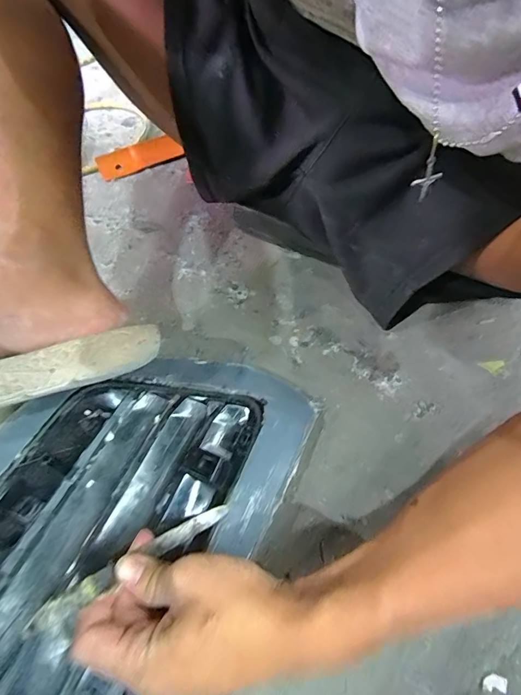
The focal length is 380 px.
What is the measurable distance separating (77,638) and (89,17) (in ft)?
1.616

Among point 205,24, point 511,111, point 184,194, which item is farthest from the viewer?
point 184,194

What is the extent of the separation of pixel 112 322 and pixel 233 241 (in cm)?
21.5

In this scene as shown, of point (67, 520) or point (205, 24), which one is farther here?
point (205, 24)

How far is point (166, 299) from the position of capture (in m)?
0.461

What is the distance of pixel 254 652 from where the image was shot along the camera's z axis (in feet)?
0.661

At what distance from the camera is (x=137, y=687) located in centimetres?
19.6

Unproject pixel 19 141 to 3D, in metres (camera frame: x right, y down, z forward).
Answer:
(-0.205, -0.175, 0.325)

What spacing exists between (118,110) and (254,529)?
2.370ft

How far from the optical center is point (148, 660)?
0.661ft

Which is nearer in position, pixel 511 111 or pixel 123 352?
pixel 511 111

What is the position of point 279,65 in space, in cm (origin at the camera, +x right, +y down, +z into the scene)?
(1.8, -26.6, 36.0)

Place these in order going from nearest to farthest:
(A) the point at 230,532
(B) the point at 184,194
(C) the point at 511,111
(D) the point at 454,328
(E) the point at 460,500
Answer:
(C) the point at 511,111
(E) the point at 460,500
(A) the point at 230,532
(D) the point at 454,328
(B) the point at 184,194

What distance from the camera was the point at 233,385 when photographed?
1.215 ft

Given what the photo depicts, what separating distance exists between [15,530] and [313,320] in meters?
0.346

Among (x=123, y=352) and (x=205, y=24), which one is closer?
(x=123, y=352)

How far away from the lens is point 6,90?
1.039 ft

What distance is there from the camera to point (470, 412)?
372 mm

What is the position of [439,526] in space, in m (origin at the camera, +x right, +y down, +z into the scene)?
(0.098, 0.098, 0.208)

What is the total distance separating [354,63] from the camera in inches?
12.56

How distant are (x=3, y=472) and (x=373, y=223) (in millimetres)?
416

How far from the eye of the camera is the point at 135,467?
0.328m

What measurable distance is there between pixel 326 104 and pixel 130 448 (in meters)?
0.358
